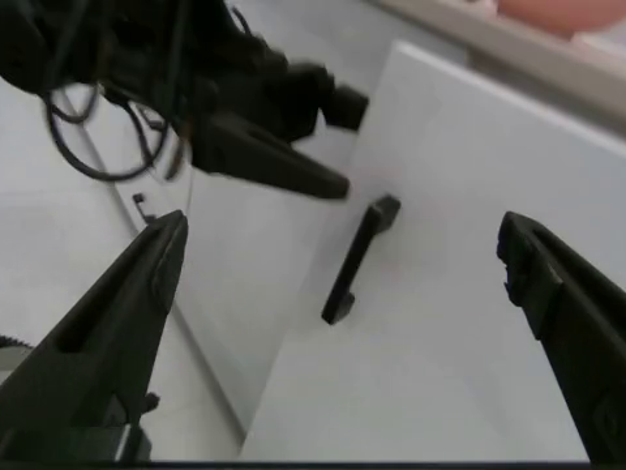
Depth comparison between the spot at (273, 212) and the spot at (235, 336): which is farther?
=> the spot at (235, 336)
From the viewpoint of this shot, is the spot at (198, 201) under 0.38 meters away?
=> no
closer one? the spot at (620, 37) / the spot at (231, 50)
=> the spot at (231, 50)
